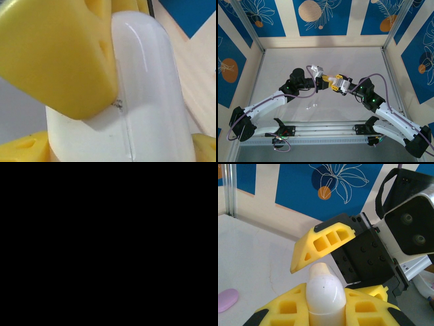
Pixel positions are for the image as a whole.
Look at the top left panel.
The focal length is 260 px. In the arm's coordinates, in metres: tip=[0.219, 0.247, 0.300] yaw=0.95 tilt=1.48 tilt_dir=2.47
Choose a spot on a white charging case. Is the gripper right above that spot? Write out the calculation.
White charging case: pixel (134, 112)
Spot straight below the gripper: (123, 145)
Offset right in the image ≈ -0.011 m (measured parallel to the ground, though from here the point appears right of the landing spot)
Offset up in the image ≈ -0.009 m (measured parallel to the ground, though from here the point appears above the landing spot)
Image right, in the arm's axes = (cos(yaw), sin(yaw)) = (cos(0.95), sin(0.95)) = (0.582, 0.813)
Image up, in the arm's axes = (-sin(yaw), cos(yaw)) = (-0.813, 0.582)
Move = offset right · image right + offset up · image up = -0.011 · (0.582, 0.813) + (-0.009) · (-0.813, 0.582) = (0.001, -0.014) m
New position = tip + move = (0.219, 0.247) + (0.001, -0.014) = (0.220, 0.233) m
Length of the move = √(0.001² + (-0.014)²) = 0.014 m
Lined up (within 0.02 m)? 0.014 < 0.02, so yes
